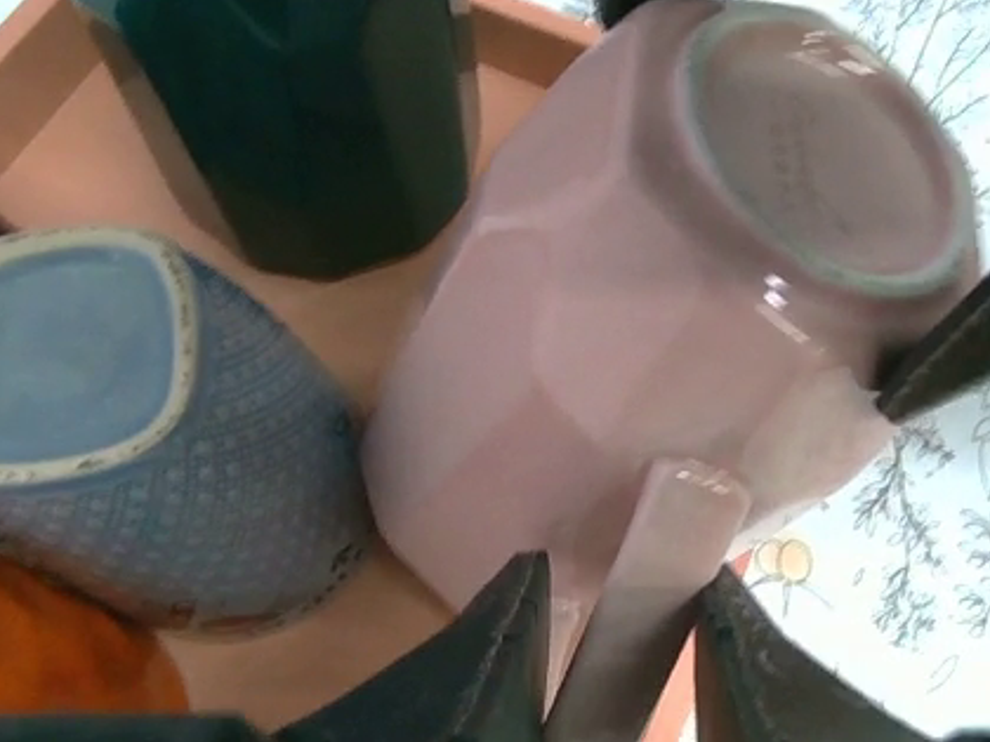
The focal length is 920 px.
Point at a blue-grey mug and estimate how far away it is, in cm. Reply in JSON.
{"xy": [147, 436], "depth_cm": 13.4}
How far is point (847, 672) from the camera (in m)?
0.237
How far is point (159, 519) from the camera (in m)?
0.148
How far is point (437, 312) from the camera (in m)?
0.140
